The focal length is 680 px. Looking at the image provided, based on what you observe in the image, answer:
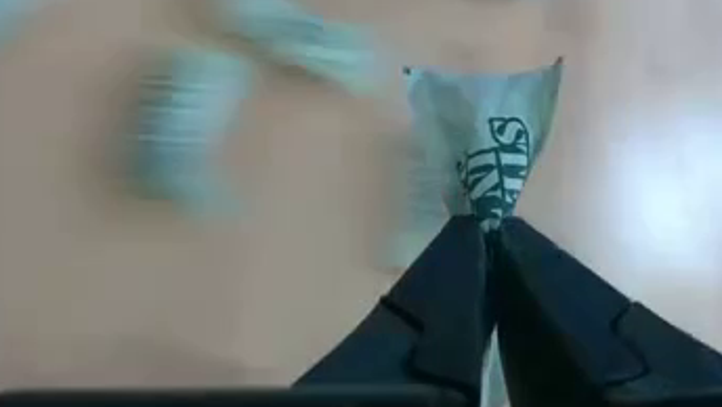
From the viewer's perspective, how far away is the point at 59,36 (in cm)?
18.8

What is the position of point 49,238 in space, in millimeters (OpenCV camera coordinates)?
(-73, 8, 173)

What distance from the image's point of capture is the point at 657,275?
271mm

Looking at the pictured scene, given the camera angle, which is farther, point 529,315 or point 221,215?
point 221,215

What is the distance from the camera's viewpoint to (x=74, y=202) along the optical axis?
0.584 ft

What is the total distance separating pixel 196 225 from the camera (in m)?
0.190

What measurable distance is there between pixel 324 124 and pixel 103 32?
2.68 inches

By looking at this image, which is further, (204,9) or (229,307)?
(204,9)

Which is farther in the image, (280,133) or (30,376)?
(280,133)

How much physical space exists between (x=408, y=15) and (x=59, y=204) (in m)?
0.135

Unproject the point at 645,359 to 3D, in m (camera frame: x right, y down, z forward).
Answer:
(0.027, 0.015, 0.063)

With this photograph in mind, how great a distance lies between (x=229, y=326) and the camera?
0.187 meters

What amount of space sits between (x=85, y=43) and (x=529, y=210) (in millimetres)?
155

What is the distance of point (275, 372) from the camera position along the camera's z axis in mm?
189

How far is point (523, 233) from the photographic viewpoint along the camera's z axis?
97mm

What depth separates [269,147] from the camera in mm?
207

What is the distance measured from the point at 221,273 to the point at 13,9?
8.8 centimetres

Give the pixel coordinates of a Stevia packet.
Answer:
(490, 152)
